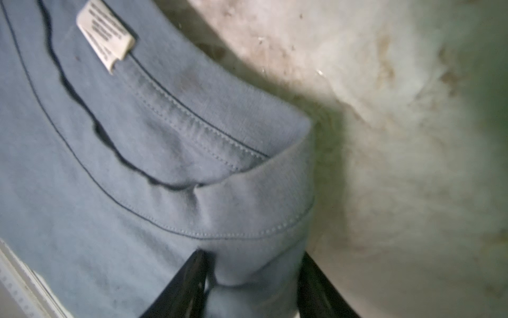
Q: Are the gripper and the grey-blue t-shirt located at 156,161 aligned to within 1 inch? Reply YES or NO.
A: NO
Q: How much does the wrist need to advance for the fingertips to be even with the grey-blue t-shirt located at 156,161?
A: ~0.6 inches
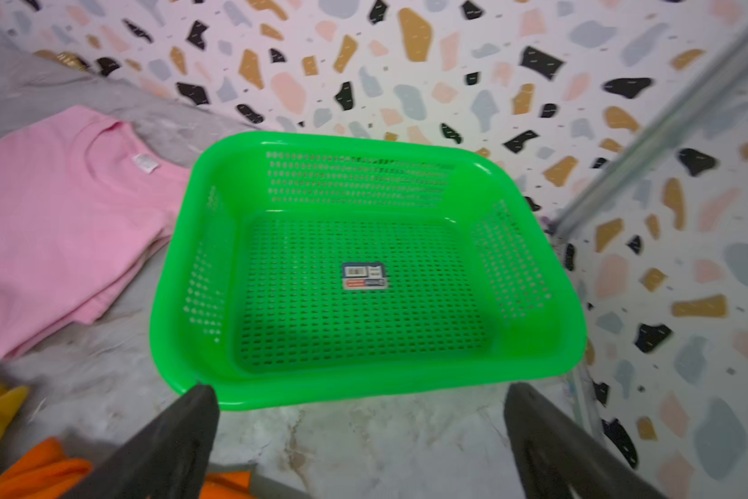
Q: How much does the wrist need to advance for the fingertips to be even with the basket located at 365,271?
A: ~10.0 inches
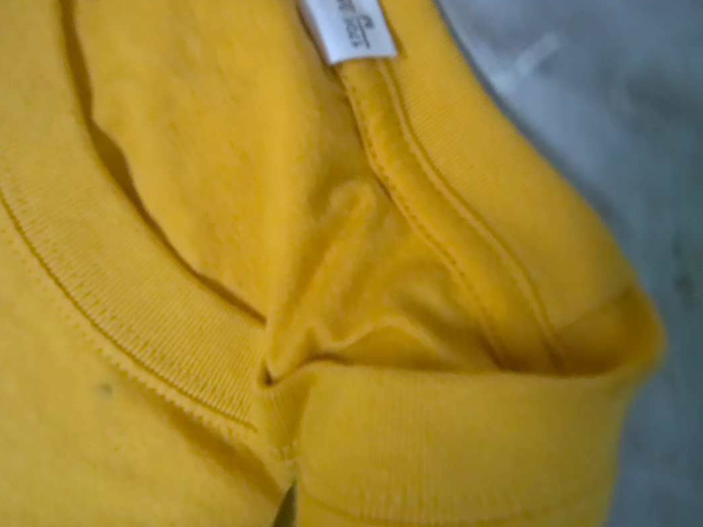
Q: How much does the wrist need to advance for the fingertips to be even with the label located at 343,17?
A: ~1.5 inches
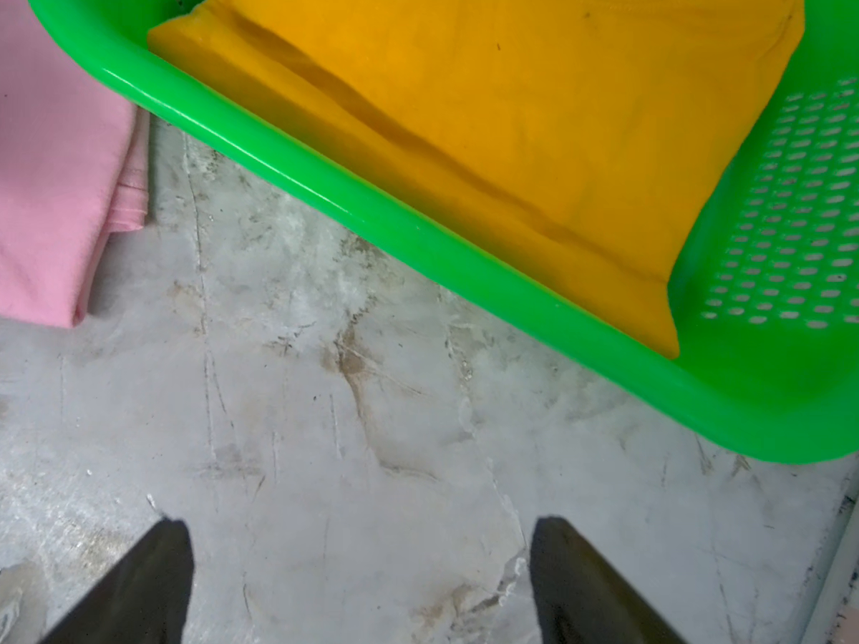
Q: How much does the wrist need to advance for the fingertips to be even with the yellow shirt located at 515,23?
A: ~7.7 inches
